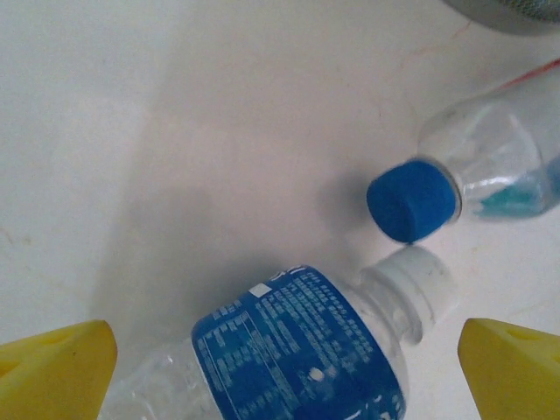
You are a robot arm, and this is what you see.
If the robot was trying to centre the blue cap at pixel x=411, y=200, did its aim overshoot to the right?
No

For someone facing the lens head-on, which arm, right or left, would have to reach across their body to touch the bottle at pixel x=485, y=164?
Right

